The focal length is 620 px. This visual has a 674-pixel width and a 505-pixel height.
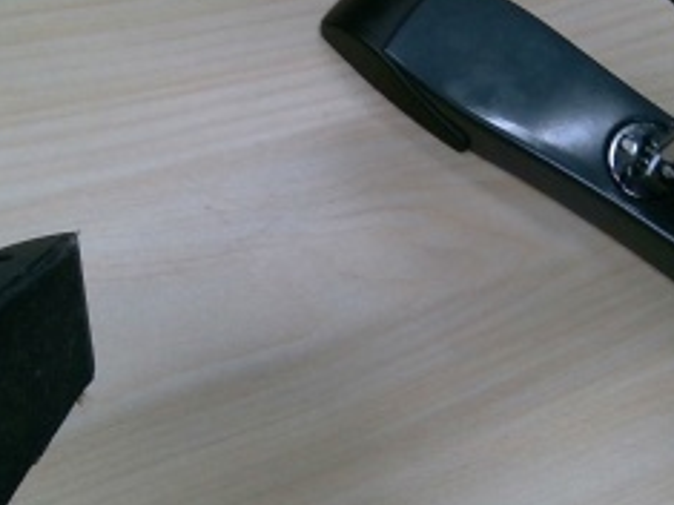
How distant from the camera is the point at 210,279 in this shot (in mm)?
175

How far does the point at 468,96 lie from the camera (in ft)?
0.599

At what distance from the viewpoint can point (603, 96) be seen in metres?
0.183

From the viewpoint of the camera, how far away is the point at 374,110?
0.198m

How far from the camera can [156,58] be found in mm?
197

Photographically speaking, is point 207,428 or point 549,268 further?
point 549,268

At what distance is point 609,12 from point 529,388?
0.140 metres

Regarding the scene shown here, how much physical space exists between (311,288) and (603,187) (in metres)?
0.088

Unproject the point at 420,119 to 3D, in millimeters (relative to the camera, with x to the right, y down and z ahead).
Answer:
(26, -41, 193)

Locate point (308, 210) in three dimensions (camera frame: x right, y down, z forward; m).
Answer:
(-0.008, -0.012, 0.185)

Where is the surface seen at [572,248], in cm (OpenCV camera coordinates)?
(7.2, -0.1, 18.9)

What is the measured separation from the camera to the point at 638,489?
0.167 m

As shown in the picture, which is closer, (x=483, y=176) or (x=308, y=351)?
(x=308, y=351)

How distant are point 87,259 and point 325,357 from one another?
71mm

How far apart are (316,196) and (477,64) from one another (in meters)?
0.062

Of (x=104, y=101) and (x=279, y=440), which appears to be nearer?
(x=279, y=440)

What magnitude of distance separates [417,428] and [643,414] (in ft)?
0.216

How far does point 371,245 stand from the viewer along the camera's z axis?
0.601 feet

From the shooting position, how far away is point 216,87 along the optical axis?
0.642 feet

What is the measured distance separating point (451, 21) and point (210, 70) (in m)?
0.076

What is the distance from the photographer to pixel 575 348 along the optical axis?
0.179 meters
